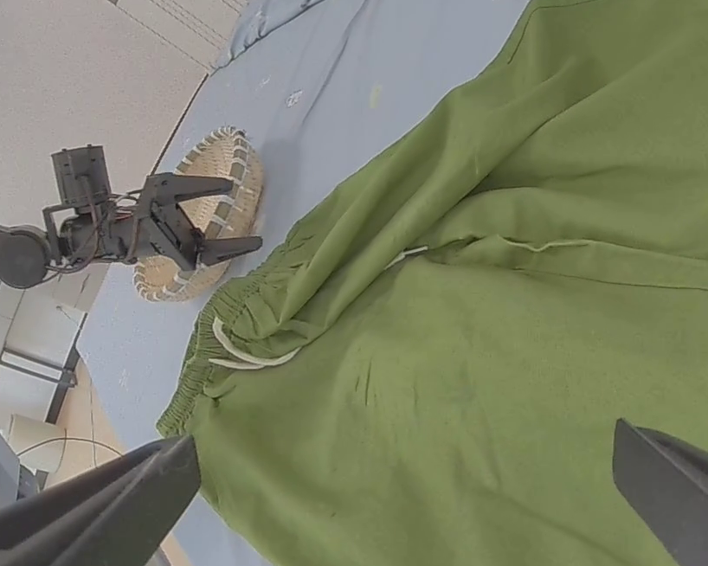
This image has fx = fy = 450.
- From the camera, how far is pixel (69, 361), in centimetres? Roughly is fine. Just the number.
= 315
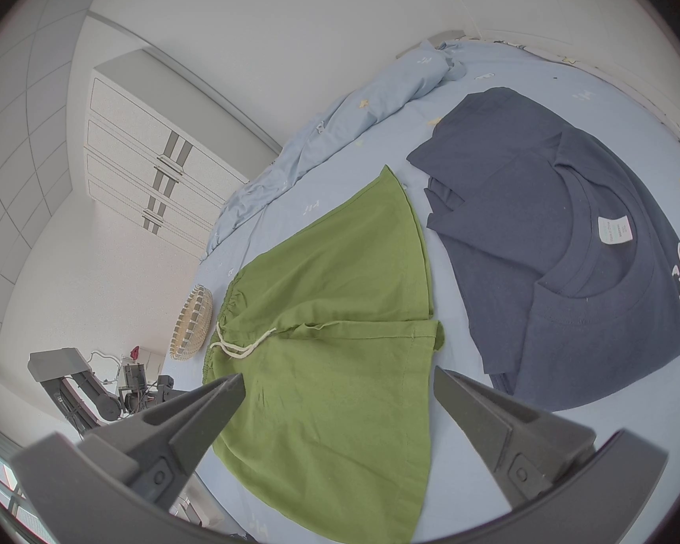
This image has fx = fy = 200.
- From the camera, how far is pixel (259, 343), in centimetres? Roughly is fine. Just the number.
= 33
